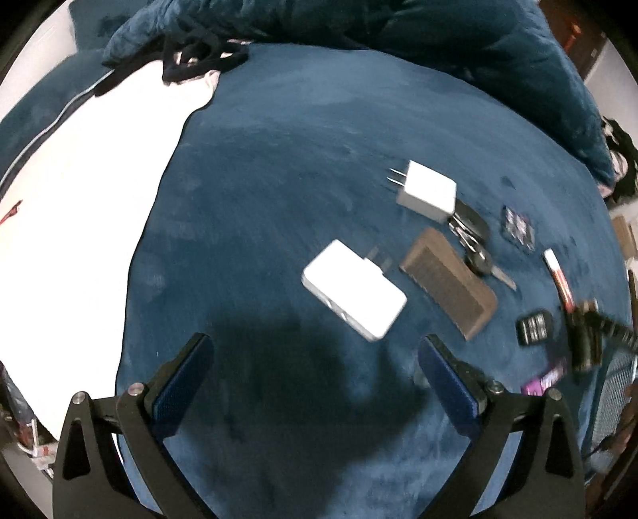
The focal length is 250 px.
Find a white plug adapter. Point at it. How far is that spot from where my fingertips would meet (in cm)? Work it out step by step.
Where the fingertips would meet: at (317, 331), depth ≈ 13.1 cm
White plug adapter: at (349, 283), depth ≈ 16.1 cm
Forward = object depth - fingertip depth = 16.1 - 13.1 = 3.0 cm
Right of the fingertips ≈ 2.1 cm
Down from the fingertips ≈ -2.4 cm
Distance = sqrt(forward^2 + right^2 + down^2) = sqrt(3.0^2 + 2.1^2 + (-2.4)^2) = 4.4 cm
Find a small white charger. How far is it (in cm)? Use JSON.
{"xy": [426, 191], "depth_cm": 18.7}
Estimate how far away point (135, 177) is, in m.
0.196
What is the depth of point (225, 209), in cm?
19.0
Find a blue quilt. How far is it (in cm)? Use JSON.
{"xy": [306, 418], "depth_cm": 13.6}
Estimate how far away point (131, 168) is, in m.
0.201
